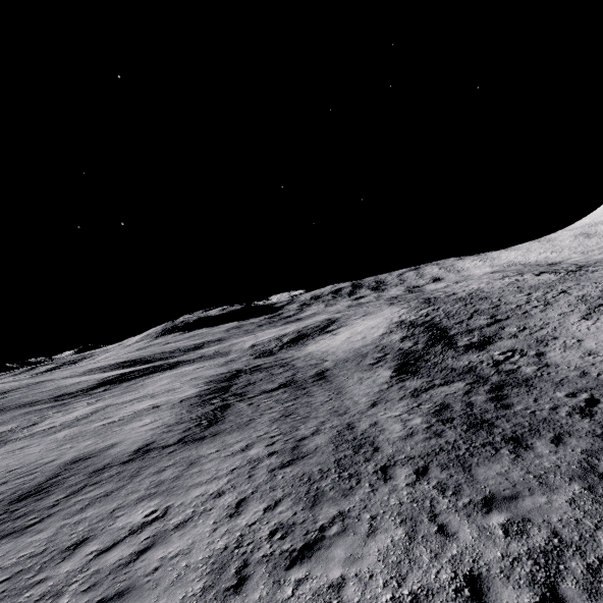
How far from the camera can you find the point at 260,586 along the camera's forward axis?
5.92 meters

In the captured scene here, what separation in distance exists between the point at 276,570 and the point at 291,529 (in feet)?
3.80

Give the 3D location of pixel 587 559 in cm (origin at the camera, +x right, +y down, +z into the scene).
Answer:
(474, 430, 527)

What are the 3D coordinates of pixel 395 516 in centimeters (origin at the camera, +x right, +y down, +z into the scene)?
(210, 483, 713)

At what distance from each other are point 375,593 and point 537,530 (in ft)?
11.0

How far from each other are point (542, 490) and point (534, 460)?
4.65ft

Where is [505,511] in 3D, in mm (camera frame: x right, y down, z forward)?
(4274, 4429, 6686)

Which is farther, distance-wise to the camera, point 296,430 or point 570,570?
point 296,430

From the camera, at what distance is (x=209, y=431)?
1528 cm

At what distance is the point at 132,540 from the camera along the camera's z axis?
804 cm

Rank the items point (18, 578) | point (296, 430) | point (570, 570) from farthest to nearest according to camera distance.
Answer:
1. point (296, 430)
2. point (18, 578)
3. point (570, 570)

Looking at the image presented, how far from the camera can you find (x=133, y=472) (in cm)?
1224

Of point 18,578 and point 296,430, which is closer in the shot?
point 18,578

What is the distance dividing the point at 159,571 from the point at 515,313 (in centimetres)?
3146

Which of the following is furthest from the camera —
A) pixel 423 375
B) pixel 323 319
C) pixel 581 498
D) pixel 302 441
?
pixel 323 319

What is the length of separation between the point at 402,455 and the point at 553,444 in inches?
164

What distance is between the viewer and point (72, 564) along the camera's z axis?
24.8 ft

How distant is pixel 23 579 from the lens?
7.38 m

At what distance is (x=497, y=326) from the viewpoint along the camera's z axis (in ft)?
85.5

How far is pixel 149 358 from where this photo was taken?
7445 centimetres

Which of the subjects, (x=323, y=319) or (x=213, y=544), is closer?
(x=213, y=544)

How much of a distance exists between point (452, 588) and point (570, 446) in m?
6.17

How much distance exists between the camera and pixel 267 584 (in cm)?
593
